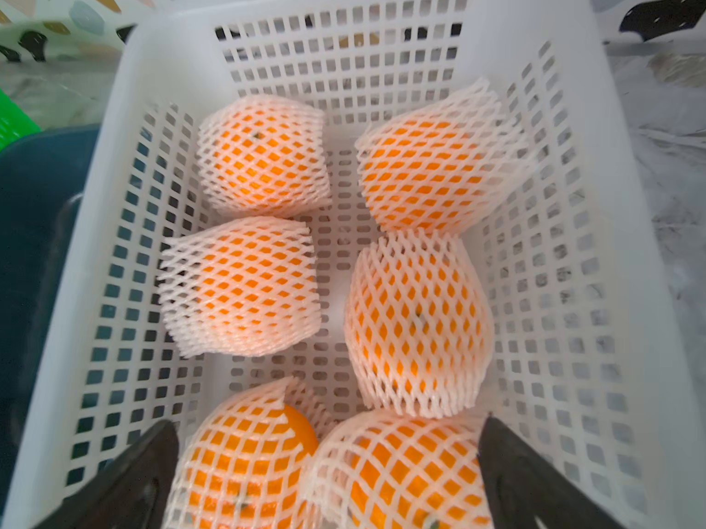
From where this photo was taken, how far away is point <638, 515>? A rough figure will do.
=> Approximately 5 inches.
Which of the two, point <93, 311> or point <612, 42>, is further from the camera?
=> Point <612, 42>.
is point <464, 423> nearer to camera compared to point <686, 110>
=> Yes.
For this image, determine the depth of point <14, 161>. A rough figure will do.
=> Approximately 9 inches.
